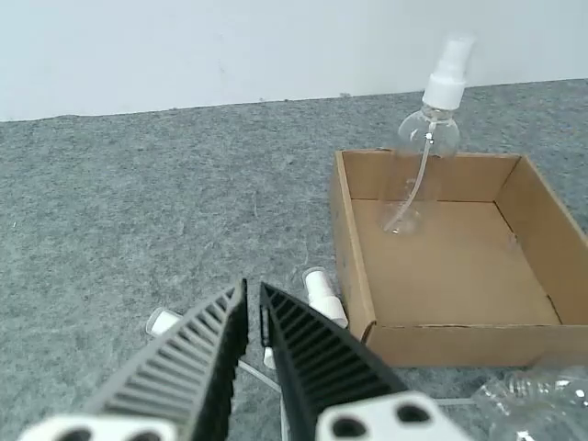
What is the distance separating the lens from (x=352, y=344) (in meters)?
0.098

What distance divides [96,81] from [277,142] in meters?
0.195

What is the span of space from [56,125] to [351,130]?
30.7 cm

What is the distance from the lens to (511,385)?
0.247m

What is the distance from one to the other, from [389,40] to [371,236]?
0.260m

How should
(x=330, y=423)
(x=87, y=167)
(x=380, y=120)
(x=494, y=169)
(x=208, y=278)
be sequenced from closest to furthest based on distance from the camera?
(x=330, y=423) < (x=208, y=278) < (x=494, y=169) < (x=87, y=167) < (x=380, y=120)

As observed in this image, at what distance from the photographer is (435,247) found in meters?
0.330

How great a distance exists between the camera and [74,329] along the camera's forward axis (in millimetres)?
266

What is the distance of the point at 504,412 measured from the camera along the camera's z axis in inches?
9.42

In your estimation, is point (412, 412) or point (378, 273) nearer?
point (412, 412)

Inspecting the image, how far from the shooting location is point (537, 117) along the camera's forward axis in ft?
1.618

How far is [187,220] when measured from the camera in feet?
1.116

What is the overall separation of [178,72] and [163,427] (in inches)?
16.87

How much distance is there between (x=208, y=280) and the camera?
0.975ft

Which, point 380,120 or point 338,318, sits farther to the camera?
point 380,120

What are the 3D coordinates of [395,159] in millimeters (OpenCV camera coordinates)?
(77, -48, 311)

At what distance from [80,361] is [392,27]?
17.24 inches

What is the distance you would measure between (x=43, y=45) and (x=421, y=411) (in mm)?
456

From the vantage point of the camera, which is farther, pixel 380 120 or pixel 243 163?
pixel 380 120

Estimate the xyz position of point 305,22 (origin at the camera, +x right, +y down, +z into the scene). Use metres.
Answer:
(0.013, -0.211, 0.435)

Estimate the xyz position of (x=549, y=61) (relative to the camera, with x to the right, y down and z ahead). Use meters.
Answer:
(0.335, -0.213, 0.541)

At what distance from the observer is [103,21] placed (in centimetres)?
39.0

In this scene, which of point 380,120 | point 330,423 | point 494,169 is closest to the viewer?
point 330,423
